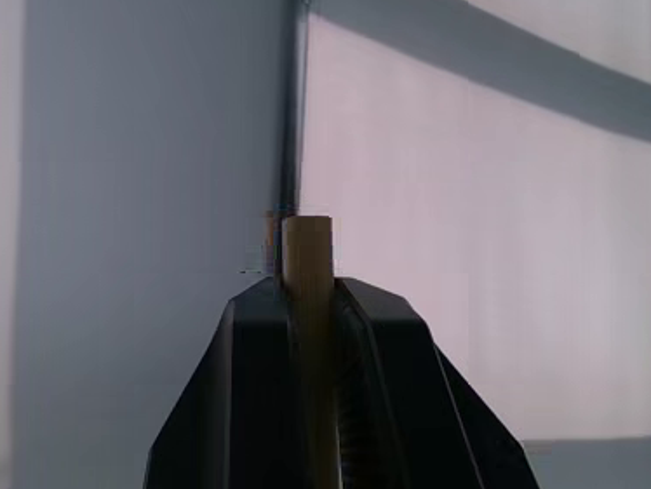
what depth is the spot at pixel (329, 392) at About 3.5 inches from the camera.
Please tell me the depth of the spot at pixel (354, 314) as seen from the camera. Somewhere near 3.3 inches.
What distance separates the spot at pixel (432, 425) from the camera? Roughly 2.7 inches.
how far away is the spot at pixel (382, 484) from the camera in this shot Around 2.6 inches.
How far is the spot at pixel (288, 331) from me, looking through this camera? The depth is 3.1 inches.
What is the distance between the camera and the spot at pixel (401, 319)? It's roughly 3.1 inches from the lens.
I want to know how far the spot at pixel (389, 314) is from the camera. 3.2 inches from the camera.
